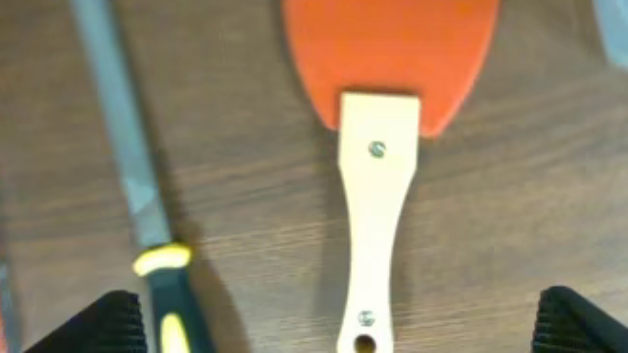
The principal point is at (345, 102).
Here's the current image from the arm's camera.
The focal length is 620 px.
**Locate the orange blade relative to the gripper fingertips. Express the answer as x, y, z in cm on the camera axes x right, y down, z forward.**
(2.0, -6.5, 18.4)

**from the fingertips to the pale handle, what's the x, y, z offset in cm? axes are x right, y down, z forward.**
(1.5, -2.2, 17.6)

